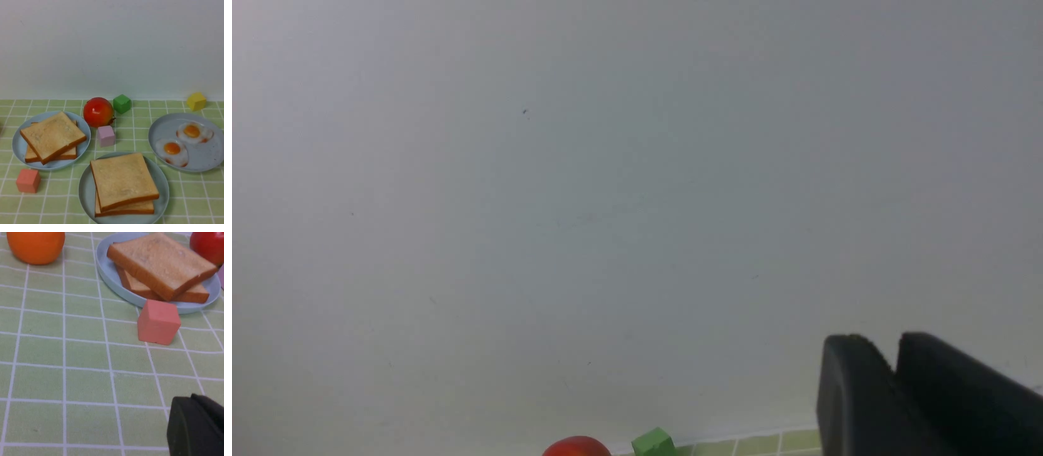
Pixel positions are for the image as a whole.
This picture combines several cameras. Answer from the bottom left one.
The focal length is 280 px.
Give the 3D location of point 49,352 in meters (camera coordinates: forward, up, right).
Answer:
(0.280, -0.009, -0.063)

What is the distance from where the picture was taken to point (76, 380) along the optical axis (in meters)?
0.265

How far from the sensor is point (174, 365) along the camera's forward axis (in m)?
0.316

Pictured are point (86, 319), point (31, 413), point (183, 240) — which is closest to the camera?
point (31, 413)

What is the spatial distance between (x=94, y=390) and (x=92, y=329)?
0.084 m

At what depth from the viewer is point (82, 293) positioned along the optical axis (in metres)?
0.362

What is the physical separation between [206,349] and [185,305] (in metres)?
0.076

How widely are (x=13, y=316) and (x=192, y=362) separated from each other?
206mm

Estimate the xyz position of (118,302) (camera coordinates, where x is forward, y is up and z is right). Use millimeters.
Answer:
(370, 55, 8)

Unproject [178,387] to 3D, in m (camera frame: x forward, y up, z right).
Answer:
(0.295, -0.045, 0.067)

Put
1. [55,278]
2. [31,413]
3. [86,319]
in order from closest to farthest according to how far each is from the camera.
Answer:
[31,413]
[86,319]
[55,278]

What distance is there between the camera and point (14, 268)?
361 millimetres

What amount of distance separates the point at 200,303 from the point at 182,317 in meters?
0.040

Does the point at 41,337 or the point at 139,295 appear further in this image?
the point at 139,295

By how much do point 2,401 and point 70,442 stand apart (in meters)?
0.067

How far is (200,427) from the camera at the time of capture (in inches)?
3.57

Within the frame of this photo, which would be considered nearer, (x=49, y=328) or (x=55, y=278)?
(x=49, y=328)

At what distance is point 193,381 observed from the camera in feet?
1.007

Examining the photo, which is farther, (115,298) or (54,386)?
(115,298)

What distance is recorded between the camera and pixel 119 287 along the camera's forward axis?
1.200ft

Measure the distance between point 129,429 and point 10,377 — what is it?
115 mm

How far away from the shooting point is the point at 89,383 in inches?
10.50

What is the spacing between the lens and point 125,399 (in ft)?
0.873
